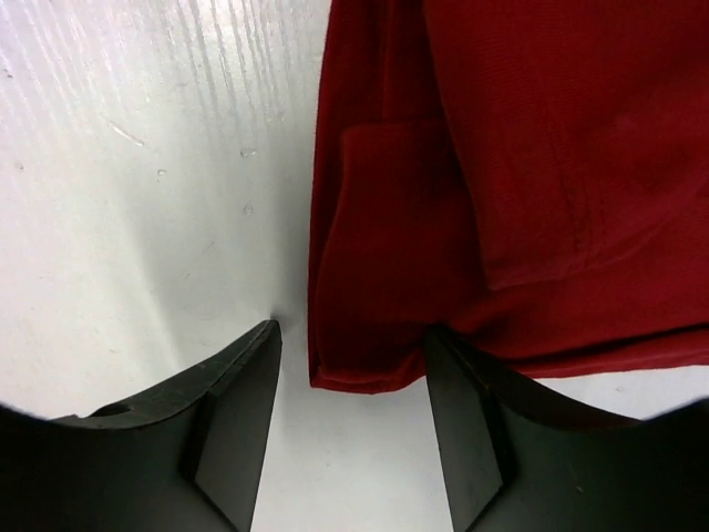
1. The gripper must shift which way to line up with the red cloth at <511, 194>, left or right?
right
